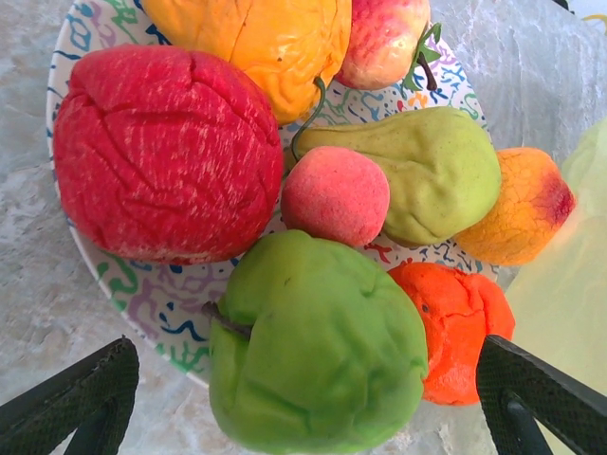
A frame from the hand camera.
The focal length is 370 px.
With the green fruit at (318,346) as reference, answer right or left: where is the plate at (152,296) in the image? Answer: left
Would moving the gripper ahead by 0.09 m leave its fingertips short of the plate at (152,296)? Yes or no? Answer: no
